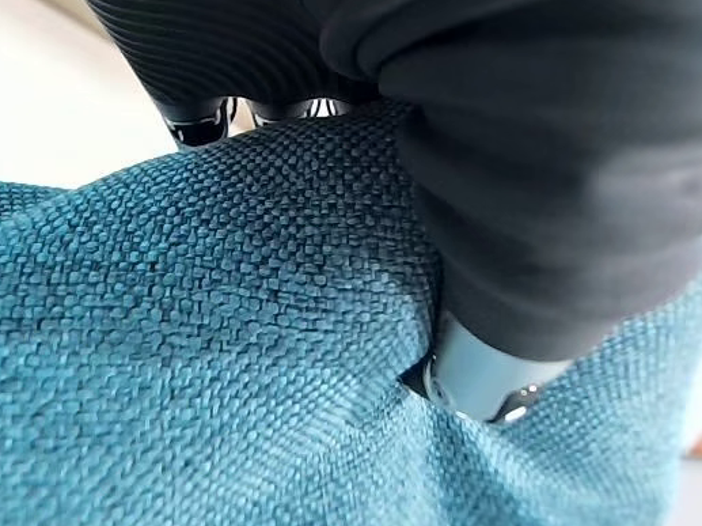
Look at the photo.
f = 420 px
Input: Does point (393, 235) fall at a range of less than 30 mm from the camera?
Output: No
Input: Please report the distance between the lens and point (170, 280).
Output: 72 mm
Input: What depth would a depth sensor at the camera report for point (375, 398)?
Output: 84 mm
